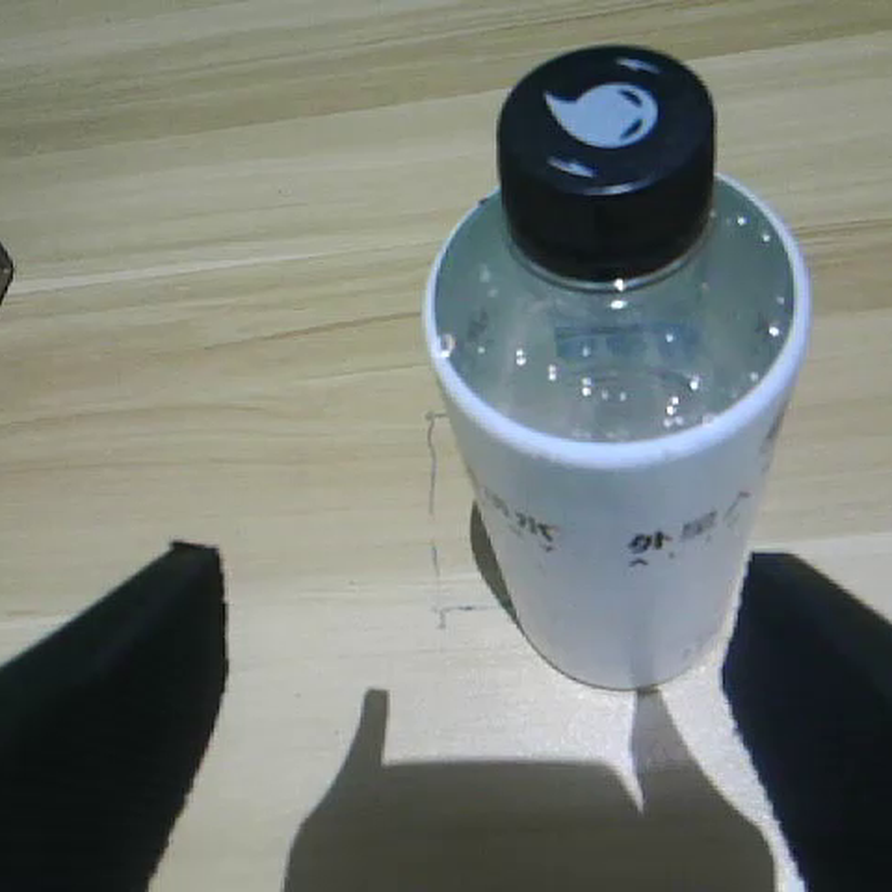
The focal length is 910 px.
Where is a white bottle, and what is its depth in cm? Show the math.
Position in the image: (617, 467)
Endpoints: (424, 313), (782, 413)
Apparent size = √((782 − 424)² + (413 − 313)²) = 372 px
Physical size ≈ 6.1 cm
Depth = focal length × physical size ÷ apparent size = 910 × 6.1 ÷ 372 = 14.9 cm
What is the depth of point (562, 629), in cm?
22.7
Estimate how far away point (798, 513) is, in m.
0.287
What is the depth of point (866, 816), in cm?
8.8
